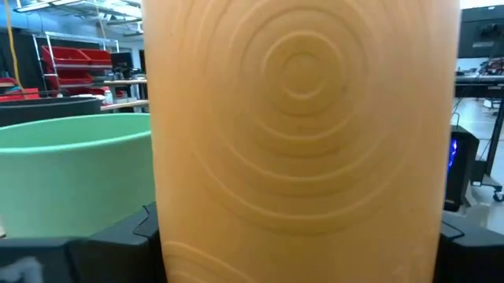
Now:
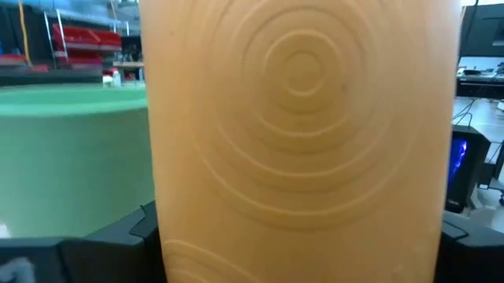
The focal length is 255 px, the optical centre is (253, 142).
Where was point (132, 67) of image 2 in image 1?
[124, 85]
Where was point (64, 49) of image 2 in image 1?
[54, 70]
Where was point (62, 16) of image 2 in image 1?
[51, 37]
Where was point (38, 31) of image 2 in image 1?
[27, 53]
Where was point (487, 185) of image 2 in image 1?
[480, 182]
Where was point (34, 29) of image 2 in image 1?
[23, 51]
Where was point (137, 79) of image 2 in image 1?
[129, 96]
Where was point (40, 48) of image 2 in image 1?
[30, 70]
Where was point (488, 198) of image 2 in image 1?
[482, 195]
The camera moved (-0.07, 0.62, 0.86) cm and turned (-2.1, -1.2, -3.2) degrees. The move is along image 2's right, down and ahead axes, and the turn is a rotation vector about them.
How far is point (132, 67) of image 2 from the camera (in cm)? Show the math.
Same point in image 1: (124, 85)
Lens distortion: small
Without the rotation = (124, 85) rotated by (2.1, 1.2, 3.2) degrees = (133, 69)
Parallax in y = 69 − 67 = 2 px, too small to triangulate
Estimated depth ≈ 351.4 cm
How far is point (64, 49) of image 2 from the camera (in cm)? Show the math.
Same point in image 1: (54, 70)
Lens distortion: small
Without the rotation = (54, 70) rotated by (2.1, 1.2, 3.2) degrees = (65, 50)
Parallax in x = 65 − 64 = 1 px, too small to triangulate
Estimated depth ≈ 347.9 cm
